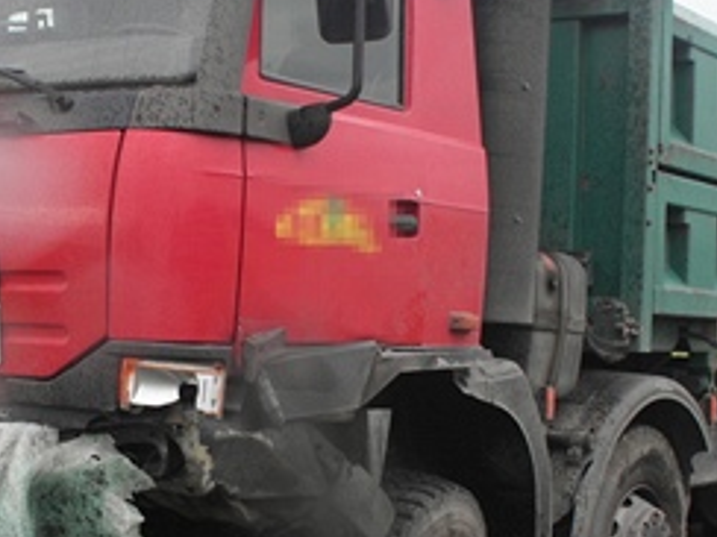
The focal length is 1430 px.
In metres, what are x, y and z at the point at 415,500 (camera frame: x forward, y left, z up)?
(3.99, -0.16, -0.65)

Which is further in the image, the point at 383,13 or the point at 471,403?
the point at 471,403

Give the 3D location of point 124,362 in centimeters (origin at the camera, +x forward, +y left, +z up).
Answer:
(321, 53, -21)

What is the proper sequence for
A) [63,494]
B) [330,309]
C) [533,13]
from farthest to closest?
[533,13], [330,309], [63,494]

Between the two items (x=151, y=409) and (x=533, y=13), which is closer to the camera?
(x=151, y=409)

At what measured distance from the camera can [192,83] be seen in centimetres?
335

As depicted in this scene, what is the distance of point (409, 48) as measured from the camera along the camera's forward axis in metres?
4.13

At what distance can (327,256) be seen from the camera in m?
3.68

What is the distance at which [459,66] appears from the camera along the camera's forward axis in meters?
4.41

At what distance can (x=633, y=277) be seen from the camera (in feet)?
16.9

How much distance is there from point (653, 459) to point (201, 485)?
2.53m

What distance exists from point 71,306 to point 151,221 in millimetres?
276

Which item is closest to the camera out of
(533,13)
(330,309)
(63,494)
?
(63,494)

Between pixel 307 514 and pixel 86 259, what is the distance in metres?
0.89

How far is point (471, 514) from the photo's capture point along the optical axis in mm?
4204

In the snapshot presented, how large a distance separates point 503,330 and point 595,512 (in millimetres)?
711

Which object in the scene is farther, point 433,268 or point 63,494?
point 433,268

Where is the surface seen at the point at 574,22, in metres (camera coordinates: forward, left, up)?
(5.32, -0.80, 0.91)

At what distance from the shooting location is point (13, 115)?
339 centimetres

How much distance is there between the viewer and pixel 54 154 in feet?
10.9

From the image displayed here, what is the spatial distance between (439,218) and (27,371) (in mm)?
1377

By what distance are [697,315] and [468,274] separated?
5.35 feet

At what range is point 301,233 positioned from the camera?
359 cm
